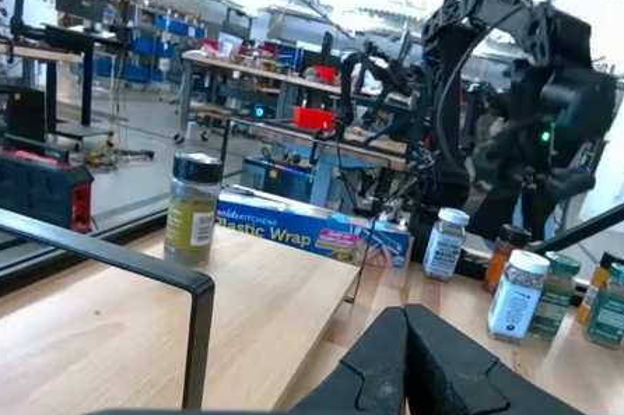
How wide does the hand have to open to take the white-lidded jar at pixel <514, 305> in centimeters? Leave out the unit. -> 4.8
Give the 3D distance separating the green-lidded jar at pixel <620, 292> and the white-lidded jar at pixel <514, 305>. (Unit: centimeters) Leave out the unit. -> 17.4
how long is the thing, the white-lidded jar at pixel <514, 305>
(Unit: centimeters) Leave out the unit. -> 11.1
Depth estimate for the blue box at pixel <315, 229>, please. (Unit: centimeters) Leave out the unit. -> 67.4
